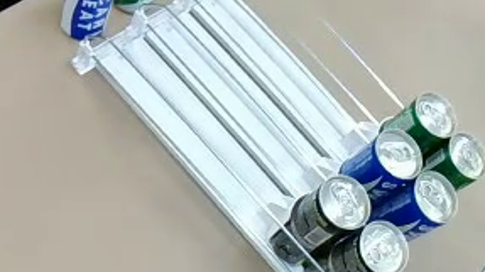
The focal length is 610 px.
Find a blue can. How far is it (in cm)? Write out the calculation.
Pixel: (384, 166)
Edges: (368, 144), (402, 186)
Size in pixels = √((402 - 368)² + (186 - 144)²) = 54 px
True size ≈ 5.0 cm
Depth = focal length × true size / size in pixels = 610 × 5.0 / 54 = 56.5 cm
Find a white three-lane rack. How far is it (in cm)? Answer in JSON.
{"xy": [208, 76], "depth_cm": 67.4}
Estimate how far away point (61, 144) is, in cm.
60.3
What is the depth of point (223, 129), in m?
0.657
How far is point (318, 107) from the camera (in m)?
0.708
